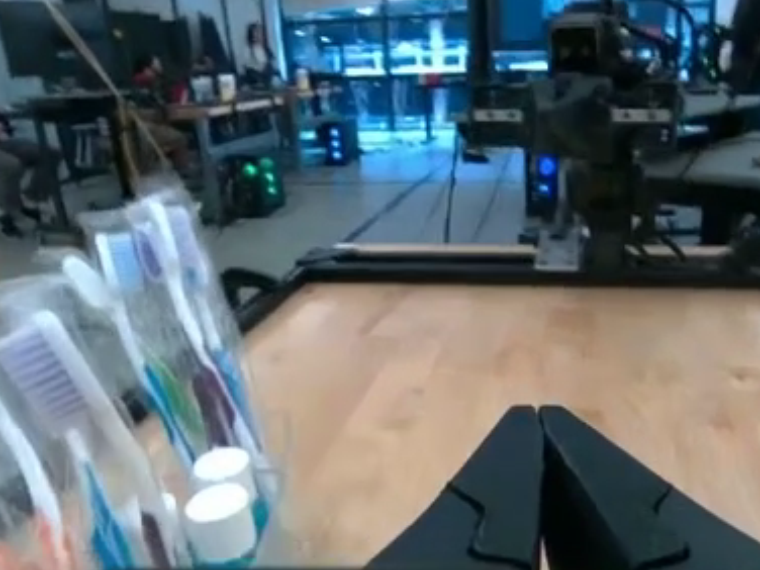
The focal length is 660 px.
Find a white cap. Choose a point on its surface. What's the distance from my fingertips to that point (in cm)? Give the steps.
Where the fingertips would meet: pixel (533, 428), depth ≈ 11.0 cm
White cap: pixel (221, 465), depth ≈ 27.0 cm
Forward = object depth − fingertip depth = 27.0 − 11.0 = 16.0 cm
Right of the fingertips ≈ -11.4 cm
Down from the fingertips ≈ 4.4 cm
Straight-line distance = √(forward² + right² + down²) = √(16.0² + (-11.4)² + 4.4²) = 20.1 cm
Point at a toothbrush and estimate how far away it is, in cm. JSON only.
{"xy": [37, 354], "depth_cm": 16.3}
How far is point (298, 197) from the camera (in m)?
5.225
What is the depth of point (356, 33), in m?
5.305
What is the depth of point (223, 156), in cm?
461.7
